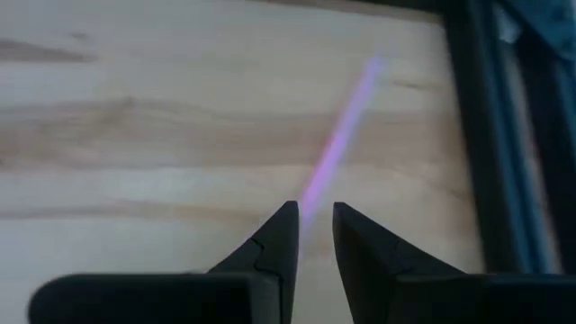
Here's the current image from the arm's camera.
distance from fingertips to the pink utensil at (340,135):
0.051 meters.
